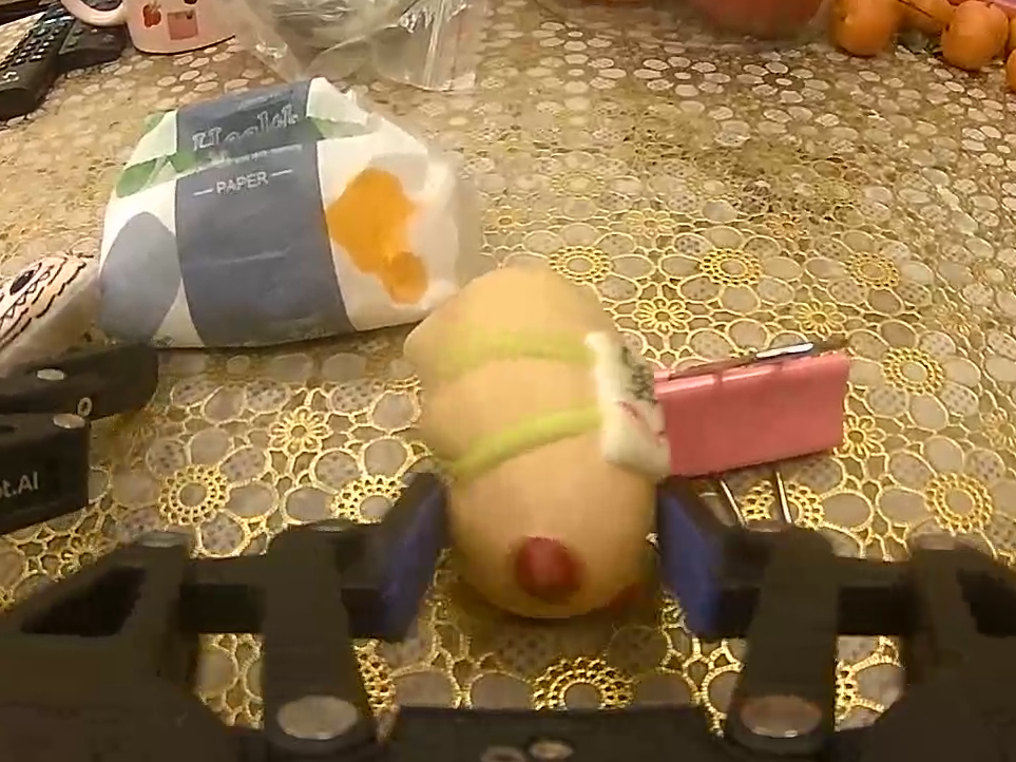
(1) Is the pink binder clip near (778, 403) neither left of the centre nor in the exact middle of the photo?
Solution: yes
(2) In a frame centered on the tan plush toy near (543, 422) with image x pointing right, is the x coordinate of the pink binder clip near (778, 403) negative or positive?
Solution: positive
